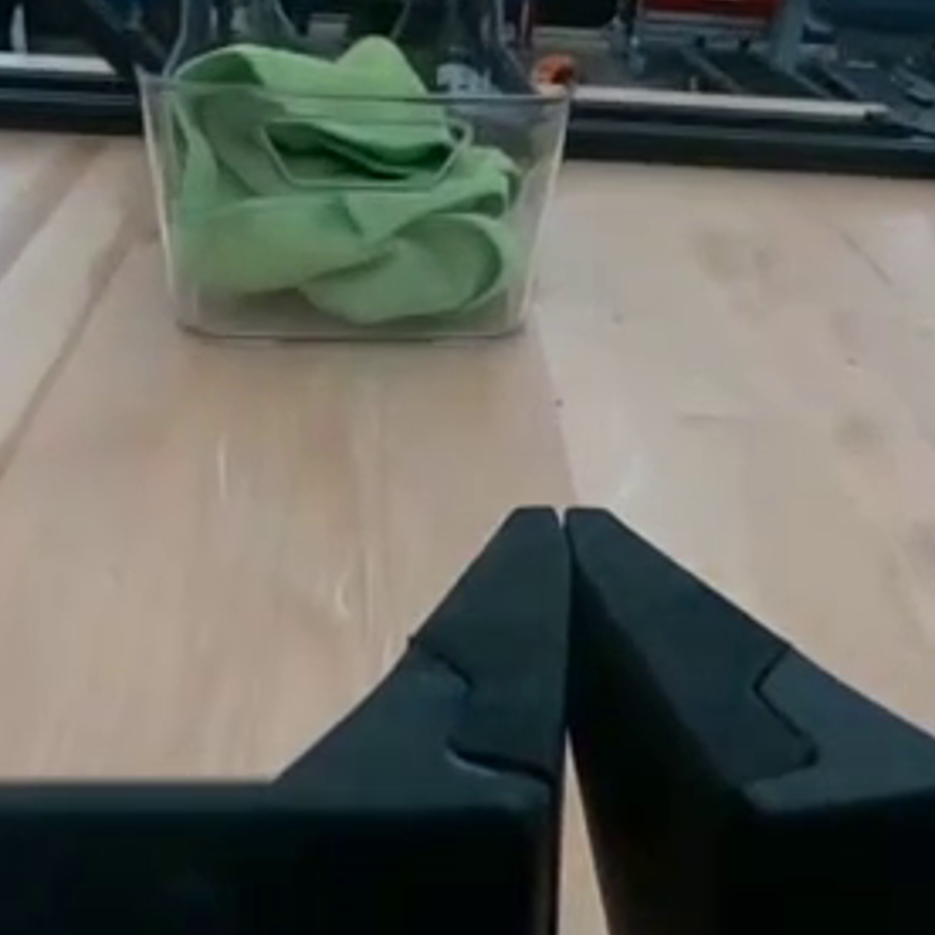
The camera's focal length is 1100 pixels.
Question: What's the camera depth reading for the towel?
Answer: 42.7 cm

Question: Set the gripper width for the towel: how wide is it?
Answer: 13.1 cm

